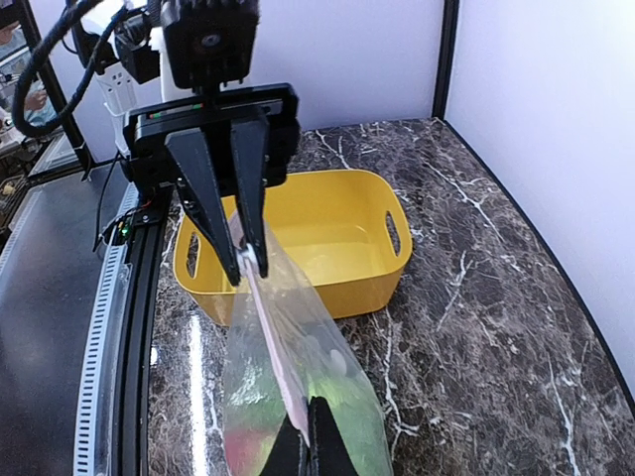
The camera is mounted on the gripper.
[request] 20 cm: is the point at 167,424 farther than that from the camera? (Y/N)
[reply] Y.
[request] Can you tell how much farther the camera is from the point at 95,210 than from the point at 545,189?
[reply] Around 14.4 cm, I think.
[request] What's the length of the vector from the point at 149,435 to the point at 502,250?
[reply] Looks like 63.7 cm.
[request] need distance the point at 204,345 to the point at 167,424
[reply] It's about 13.0 cm.
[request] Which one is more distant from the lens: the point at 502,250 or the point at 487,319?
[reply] That would be the point at 502,250.
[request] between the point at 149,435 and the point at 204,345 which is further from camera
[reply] The point at 204,345, by depth.
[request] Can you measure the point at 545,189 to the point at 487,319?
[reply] About 30.1 cm, straight-line.
